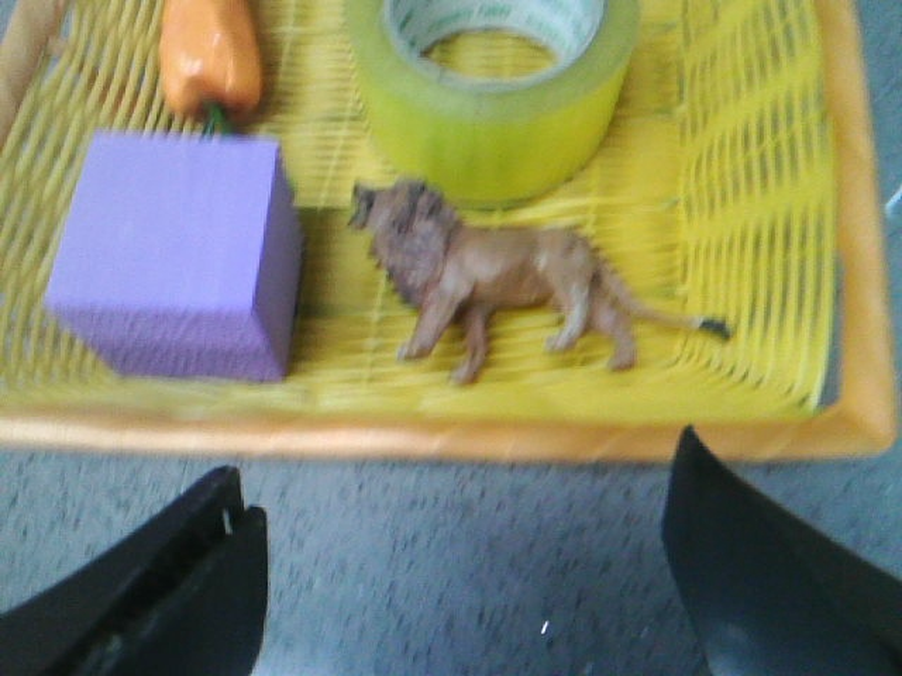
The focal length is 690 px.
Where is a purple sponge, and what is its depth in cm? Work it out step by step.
Location: (176, 268)
Opposite edges: (169, 374), (179, 135)
Size in the image = sqrt((179 - 169)^2 + (374 - 135)^2) = 239 px
Real size ≈ 7.9 cm
Depth = focal length * real size / size in the image = 690 * 7.9 / 239 = 22.8 cm
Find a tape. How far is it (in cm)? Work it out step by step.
Location: (496, 141)
Opposite edges: (364, 102), (615, 102)
Size in the image = 615 - 364 = 251 px
Real size ≈ 9.6 cm
Depth = focal length * real size / size in the image = 690 * 9.6 / 251 = 26.4 cm
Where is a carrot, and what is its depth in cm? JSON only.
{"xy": [212, 66], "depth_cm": 27.5}
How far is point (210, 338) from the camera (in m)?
0.22
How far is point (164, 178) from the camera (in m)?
0.22
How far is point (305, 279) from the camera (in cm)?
27.4
